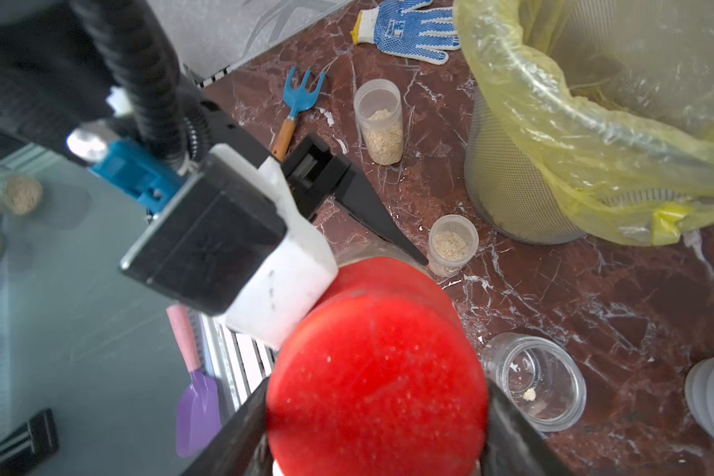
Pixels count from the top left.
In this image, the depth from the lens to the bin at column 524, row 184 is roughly 0.276 m.
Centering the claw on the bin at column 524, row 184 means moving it 0.147 m to the right and 0.001 m up.
